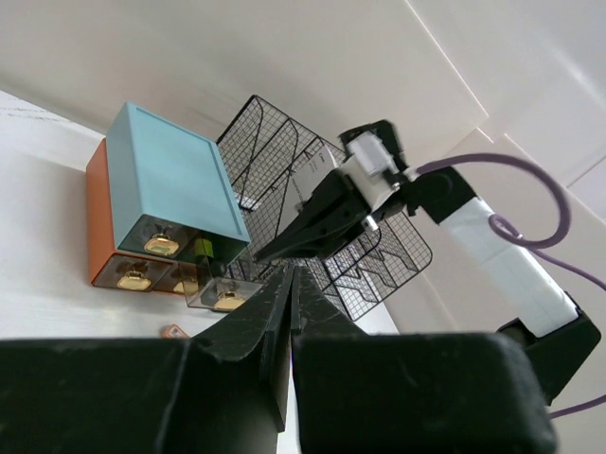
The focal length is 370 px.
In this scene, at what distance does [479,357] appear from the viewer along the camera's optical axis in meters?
0.033

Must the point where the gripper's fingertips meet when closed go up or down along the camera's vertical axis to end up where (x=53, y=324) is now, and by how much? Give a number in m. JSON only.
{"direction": "down", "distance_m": 0.089}

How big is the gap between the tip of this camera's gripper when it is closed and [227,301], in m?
0.343

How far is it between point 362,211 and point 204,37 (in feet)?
1.587

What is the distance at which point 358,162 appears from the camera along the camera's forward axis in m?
0.372

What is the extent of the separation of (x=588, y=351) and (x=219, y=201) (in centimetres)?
49.0

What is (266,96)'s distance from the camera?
77.0 centimetres

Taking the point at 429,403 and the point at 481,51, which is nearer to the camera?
the point at 429,403

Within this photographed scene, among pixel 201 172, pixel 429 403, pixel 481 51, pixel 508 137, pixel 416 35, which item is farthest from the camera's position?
pixel 508 137

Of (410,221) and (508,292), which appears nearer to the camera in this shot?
(508,292)

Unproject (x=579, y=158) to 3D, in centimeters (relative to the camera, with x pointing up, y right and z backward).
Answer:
(21.8, 80.7, -107.8)

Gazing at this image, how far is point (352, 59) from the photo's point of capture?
0.770 m

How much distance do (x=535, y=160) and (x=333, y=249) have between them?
0.955 m

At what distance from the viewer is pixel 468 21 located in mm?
791

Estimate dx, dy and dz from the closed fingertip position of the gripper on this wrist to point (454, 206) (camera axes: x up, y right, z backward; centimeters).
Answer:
(4.5, 17.4, -26.6)

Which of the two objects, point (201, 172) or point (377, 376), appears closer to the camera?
point (377, 376)

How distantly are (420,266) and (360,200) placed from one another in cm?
72.2

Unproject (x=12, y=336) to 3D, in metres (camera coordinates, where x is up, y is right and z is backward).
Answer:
(-0.108, -0.304, -0.381)

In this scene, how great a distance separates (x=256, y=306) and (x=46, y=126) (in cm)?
68.3

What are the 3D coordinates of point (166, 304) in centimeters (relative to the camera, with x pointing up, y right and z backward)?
(-10.5, -20.5, -54.2)

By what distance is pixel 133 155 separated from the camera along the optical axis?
0.476 metres

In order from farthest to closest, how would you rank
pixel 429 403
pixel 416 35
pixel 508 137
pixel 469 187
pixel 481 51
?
pixel 508 137 > pixel 481 51 > pixel 416 35 > pixel 469 187 > pixel 429 403

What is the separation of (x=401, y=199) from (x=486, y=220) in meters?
0.096

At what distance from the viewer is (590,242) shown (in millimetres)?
800

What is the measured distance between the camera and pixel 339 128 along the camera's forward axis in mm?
893

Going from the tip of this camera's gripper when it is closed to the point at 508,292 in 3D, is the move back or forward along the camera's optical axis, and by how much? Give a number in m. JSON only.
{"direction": "forward", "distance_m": 0.272}

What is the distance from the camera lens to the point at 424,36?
2.573ft
